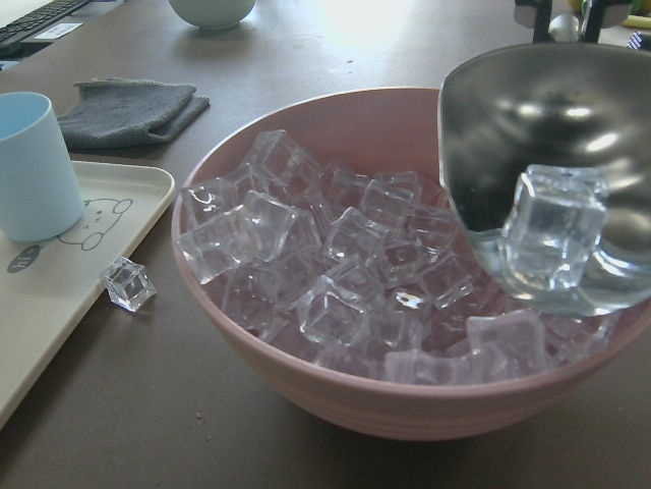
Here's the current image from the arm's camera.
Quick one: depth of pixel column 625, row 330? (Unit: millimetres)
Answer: Around 146 millimetres.
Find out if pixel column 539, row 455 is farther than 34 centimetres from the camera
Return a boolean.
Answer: False
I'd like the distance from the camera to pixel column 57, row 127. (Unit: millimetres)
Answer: Around 320 millimetres.
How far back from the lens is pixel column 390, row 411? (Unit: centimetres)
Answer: Around 14.1 centimetres.
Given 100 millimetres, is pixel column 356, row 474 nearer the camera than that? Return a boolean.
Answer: False
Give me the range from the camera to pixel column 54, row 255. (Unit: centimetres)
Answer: Around 33.1 centimetres.
